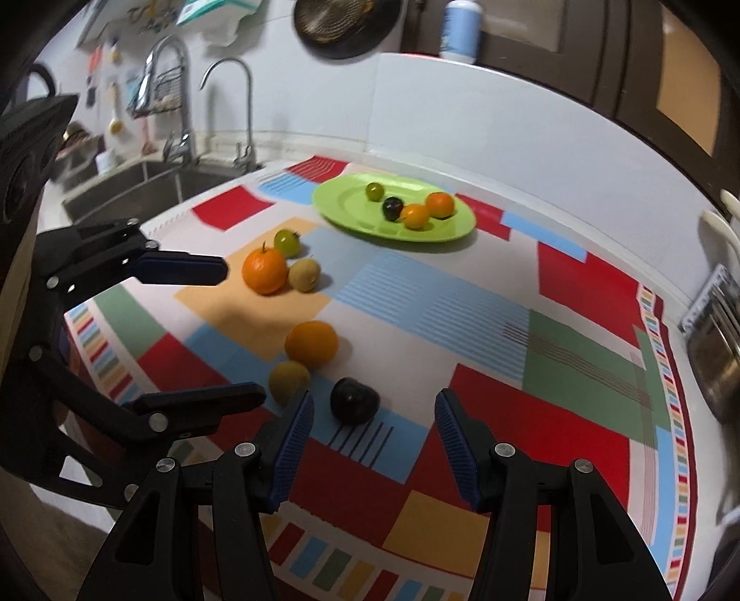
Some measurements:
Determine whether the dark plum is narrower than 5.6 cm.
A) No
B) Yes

B) Yes

